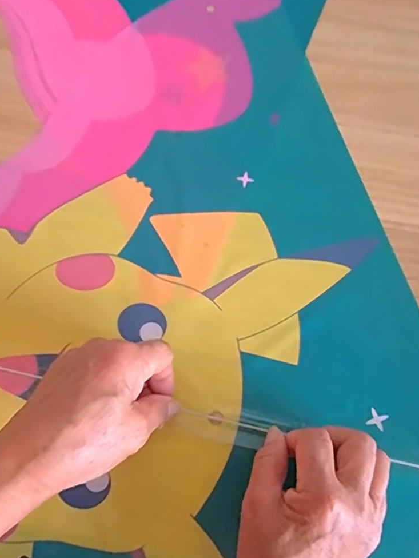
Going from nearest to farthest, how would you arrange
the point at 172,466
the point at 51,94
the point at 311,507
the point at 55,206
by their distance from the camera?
the point at 311,507 < the point at 172,466 < the point at 55,206 < the point at 51,94

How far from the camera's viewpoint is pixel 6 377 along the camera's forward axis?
0.336 m

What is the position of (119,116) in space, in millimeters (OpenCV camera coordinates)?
(-75, -135, 401)

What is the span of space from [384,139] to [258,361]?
0.224 m

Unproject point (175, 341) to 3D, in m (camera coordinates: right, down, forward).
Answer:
(-0.025, 0.049, 0.331)

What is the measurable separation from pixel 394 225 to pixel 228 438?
0.217m

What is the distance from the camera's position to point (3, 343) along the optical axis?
1.127ft

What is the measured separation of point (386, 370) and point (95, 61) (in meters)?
0.362

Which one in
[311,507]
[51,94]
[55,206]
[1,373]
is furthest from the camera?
[51,94]

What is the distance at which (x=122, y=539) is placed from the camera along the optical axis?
29.0cm

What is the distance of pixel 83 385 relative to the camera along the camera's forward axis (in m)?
0.241

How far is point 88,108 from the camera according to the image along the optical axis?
405 millimetres

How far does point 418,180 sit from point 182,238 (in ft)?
0.676

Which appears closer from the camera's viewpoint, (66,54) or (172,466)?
(172,466)

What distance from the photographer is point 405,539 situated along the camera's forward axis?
280 mm

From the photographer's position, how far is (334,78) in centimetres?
40.9

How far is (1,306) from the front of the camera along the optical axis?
352mm

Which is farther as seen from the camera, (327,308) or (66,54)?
(66,54)

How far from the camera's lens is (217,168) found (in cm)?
38.1

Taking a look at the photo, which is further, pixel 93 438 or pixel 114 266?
pixel 114 266

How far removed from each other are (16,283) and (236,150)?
208mm

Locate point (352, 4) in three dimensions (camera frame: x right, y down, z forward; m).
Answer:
(0.136, -0.254, 0.434)

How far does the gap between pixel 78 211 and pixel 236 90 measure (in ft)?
0.571
